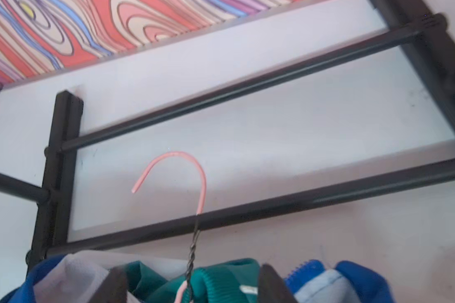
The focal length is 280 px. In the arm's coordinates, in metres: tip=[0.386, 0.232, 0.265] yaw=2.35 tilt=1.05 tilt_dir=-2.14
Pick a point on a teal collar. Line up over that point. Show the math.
Teal collar: pixel (218, 283)
Where the gripper would land: (278, 297)
Gap right in the image ≈ -0.021 m
Gap up in the image ≈ 0.006 m
Image right, in the arm's axes = (cos(yaw), sin(yaw)) = (cos(2.35), sin(2.35)) = (-0.703, 0.711)
Image up, in the arm's axes = (-sin(yaw), cos(yaw)) = (-0.711, -0.703)
Move = gap right × image right + gap up × image up = -0.021 × (-0.703, 0.711) + 0.006 × (-0.711, -0.703) = (0.010, -0.019) m
New position = tip + move = (0.386, 0.232) + (0.010, -0.019) = (0.396, 0.213) m
Length of the move = √(0.010² + (-0.019)²) = 0.021 m
Lined up to begin with (within 0.02 m)? 0.021 ≥ 0.02, so no
